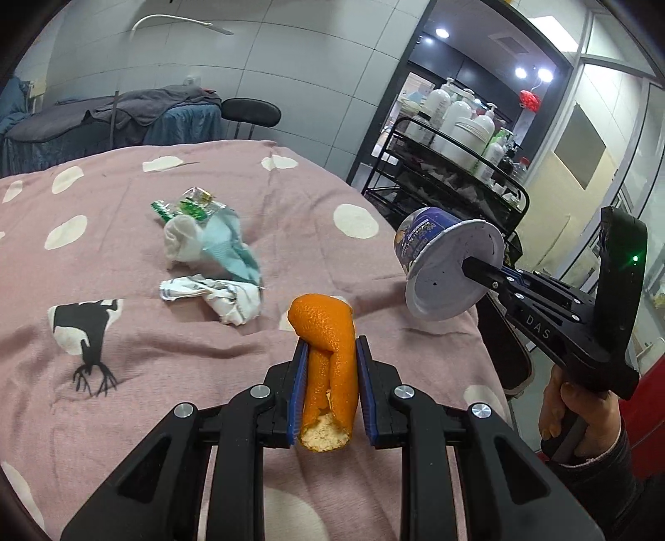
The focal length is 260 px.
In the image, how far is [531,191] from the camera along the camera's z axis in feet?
4.008

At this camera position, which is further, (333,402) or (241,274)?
(241,274)

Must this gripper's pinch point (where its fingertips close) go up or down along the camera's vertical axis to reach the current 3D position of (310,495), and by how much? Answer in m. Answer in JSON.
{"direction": "down", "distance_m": 0.076}

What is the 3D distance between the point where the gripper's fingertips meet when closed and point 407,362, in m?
0.083

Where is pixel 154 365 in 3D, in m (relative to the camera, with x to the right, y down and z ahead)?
(-0.113, 0.054, 0.125)

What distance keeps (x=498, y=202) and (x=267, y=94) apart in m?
1.158

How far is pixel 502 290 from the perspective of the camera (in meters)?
0.151

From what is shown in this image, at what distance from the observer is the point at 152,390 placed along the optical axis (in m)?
0.113

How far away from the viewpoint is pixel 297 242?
30.3cm

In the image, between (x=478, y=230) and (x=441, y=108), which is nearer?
(x=478, y=230)

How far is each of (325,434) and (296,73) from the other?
1389mm

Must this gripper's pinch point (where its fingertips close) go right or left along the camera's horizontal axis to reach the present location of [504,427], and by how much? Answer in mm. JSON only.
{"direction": "right", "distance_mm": 51}

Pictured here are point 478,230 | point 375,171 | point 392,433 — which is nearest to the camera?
point 392,433

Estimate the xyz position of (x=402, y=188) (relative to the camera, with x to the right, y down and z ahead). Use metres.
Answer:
(0.217, -0.285, 0.749)

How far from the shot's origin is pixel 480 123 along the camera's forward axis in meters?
0.622

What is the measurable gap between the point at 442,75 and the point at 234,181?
4.582m

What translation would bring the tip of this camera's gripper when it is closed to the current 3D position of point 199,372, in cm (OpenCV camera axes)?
(-8.3, 2.3, 0.5)

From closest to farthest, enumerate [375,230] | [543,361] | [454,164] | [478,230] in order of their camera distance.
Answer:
[478,230]
[375,230]
[454,164]
[543,361]

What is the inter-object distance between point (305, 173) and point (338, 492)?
1.298 feet

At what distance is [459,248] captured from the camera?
169 millimetres

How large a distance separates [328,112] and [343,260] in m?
1.139

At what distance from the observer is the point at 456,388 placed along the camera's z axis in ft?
0.563

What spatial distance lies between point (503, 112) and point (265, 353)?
17.202 ft

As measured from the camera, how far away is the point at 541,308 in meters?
0.122

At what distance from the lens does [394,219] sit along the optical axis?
84.5 centimetres

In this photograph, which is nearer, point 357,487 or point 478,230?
point 357,487

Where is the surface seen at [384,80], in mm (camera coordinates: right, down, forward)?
(248, -979, 956)
